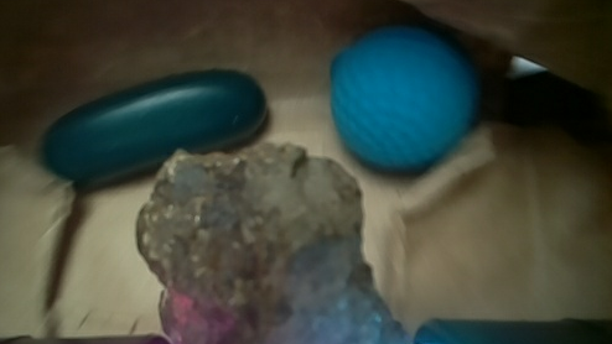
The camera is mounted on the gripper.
To fit around the textured blue ball located at (x=404, y=84), the fingers should spread 39 millimeters.
Looking through the camera, the textured blue ball located at (x=404, y=84) is about 103 millimeters away.
